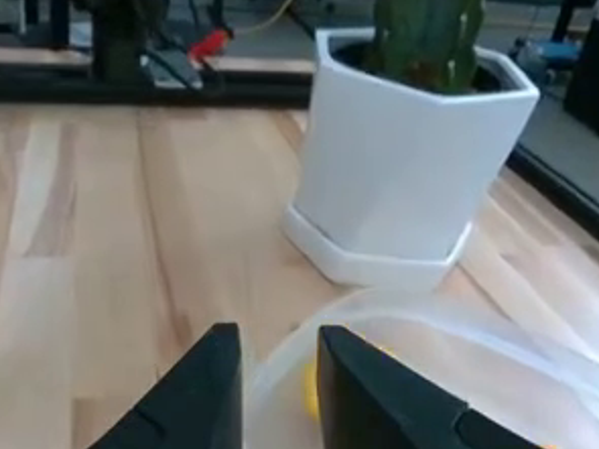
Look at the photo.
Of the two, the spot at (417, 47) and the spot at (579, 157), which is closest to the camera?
The spot at (417, 47).
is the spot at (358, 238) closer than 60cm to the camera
Yes.
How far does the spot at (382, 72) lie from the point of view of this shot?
Around 41.1cm.
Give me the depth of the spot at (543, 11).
Around 469.0cm.
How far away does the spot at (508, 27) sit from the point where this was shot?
Around 477.7cm.
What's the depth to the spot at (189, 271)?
Around 42.8cm.
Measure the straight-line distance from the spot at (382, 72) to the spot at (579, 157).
Around 305.6cm.
